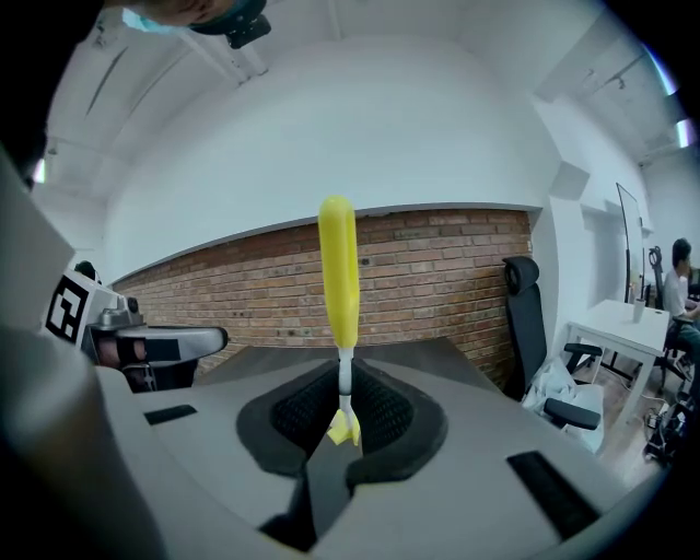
Depth of point (416,289) from the viewer?
0.802 m.
Report the depth value at the spot at (338,272).
0.086 m.
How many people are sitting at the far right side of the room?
One person
Compute the norm of the vector from the spot at (338,272) to point (270,133).
1.081 m.
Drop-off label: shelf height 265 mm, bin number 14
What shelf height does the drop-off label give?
265 mm
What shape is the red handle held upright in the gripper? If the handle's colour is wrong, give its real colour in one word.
Yellow
Tell me how far it is between point (442,150) and point (441,259).
0.541 m.
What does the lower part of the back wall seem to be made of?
Brick
